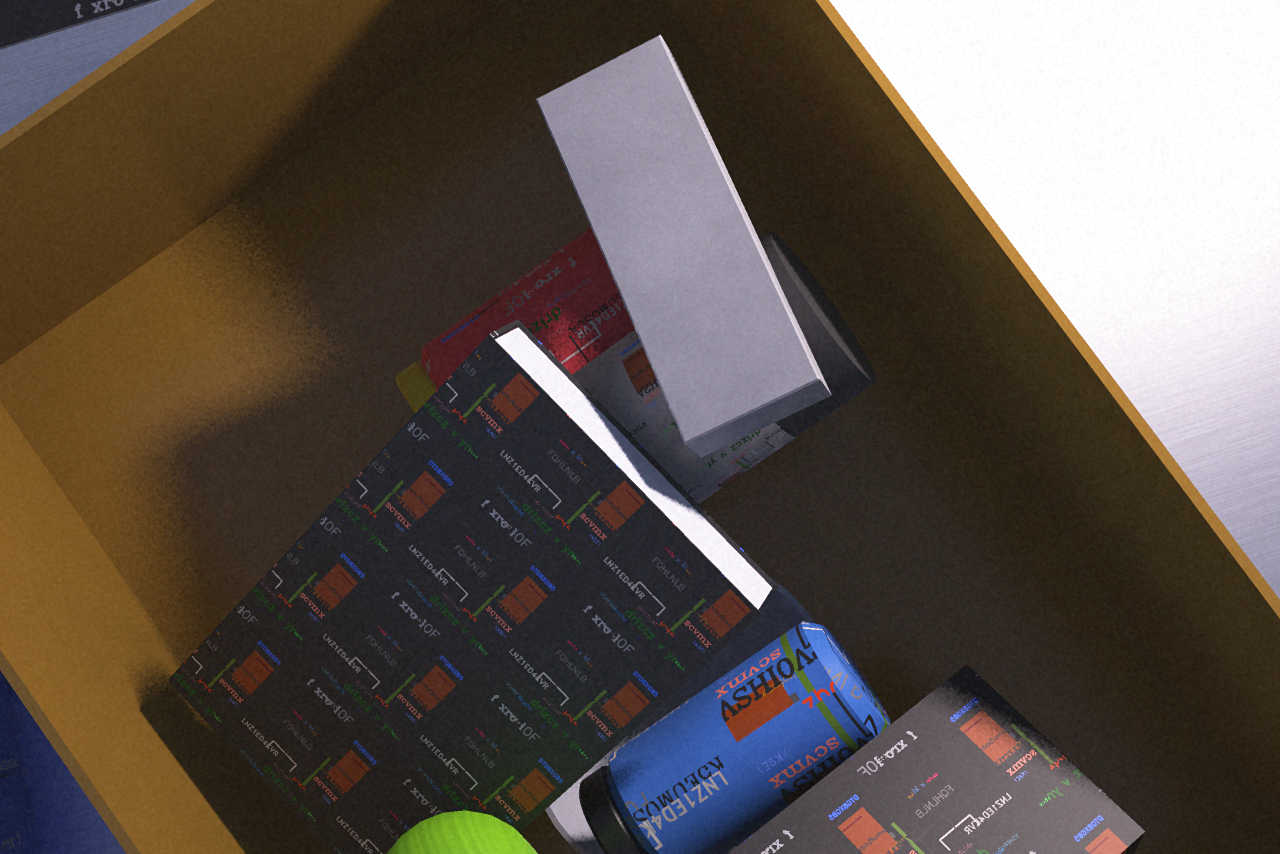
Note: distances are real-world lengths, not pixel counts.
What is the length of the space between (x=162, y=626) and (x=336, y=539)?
0.20 meters

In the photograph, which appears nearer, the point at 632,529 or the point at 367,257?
the point at 632,529

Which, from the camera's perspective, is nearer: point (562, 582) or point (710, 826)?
point (562, 582)

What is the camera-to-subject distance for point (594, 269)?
0.79 m

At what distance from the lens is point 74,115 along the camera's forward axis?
675 millimetres

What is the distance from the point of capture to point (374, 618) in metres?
0.70

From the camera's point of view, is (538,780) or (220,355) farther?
(220,355)

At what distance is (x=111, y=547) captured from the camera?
0.86m

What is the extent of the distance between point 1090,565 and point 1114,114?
231mm

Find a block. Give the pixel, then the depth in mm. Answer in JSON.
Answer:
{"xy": [681, 249], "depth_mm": 674}

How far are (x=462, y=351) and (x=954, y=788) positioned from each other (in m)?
0.29

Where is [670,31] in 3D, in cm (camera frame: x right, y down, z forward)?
(1.6, -20.2, 88.6)

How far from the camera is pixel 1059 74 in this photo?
888 millimetres

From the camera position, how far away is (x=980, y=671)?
859 mm

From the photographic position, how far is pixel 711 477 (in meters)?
0.71

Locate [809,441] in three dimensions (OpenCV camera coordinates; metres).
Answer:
(0.085, 0.007, 0.868)

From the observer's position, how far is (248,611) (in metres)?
0.72

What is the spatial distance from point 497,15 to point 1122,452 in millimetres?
397
